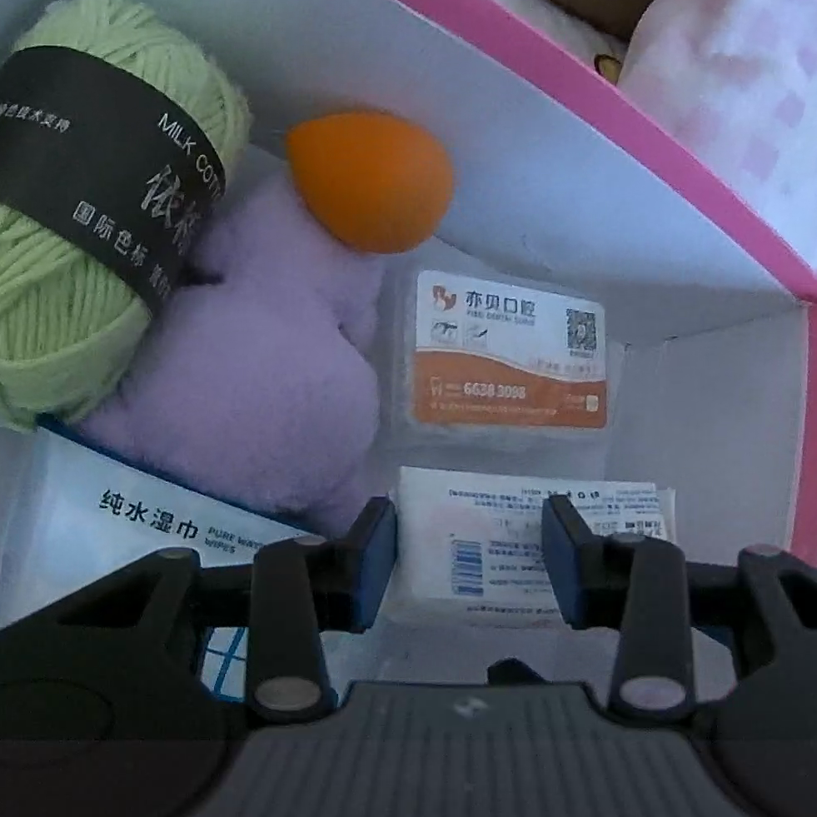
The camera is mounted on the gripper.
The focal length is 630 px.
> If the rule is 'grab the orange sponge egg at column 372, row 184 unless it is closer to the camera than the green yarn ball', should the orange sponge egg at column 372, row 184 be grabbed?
Yes
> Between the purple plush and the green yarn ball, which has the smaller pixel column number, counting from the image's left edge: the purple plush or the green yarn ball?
The green yarn ball
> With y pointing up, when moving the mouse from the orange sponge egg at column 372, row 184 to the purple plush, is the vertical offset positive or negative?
Negative
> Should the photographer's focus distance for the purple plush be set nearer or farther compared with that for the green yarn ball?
Farther
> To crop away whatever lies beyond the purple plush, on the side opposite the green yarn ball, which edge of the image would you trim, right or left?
Right
